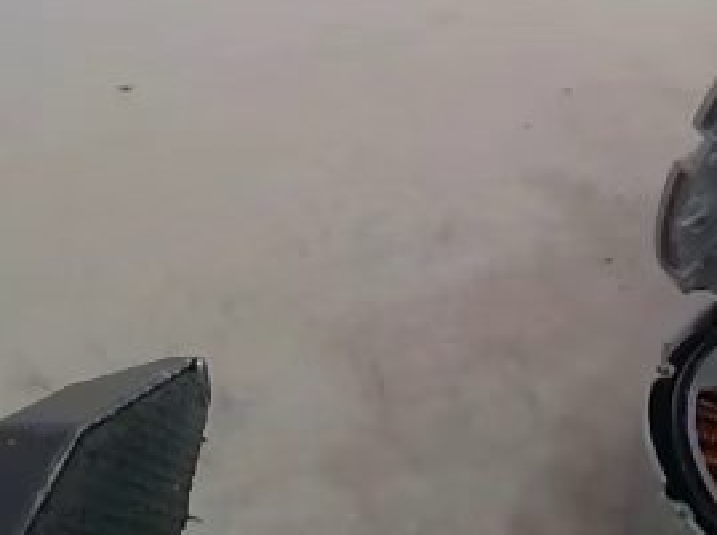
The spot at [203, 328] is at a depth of 21 centimeters.
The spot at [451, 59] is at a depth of 31 centimeters.
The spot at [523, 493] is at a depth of 17 centimeters.
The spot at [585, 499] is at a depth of 17 centimeters.
